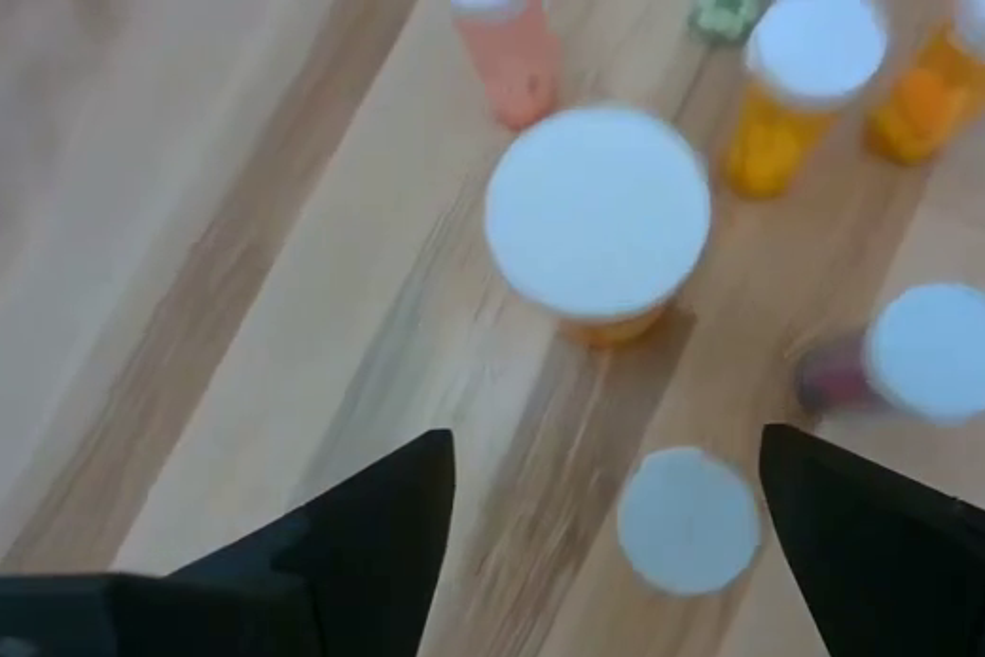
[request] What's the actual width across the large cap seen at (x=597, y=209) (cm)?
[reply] I'd say 4.5 cm.
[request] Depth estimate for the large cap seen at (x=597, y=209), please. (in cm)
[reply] It's roughly 12.3 cm from the lens.
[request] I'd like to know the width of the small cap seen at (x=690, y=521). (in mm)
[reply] Roughly 27 mm.
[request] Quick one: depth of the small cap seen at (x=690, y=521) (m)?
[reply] Roughly 0.117 m from the viewpoint.
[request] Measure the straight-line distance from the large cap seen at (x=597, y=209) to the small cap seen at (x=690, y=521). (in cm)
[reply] Somewhere around 6.4 cm.
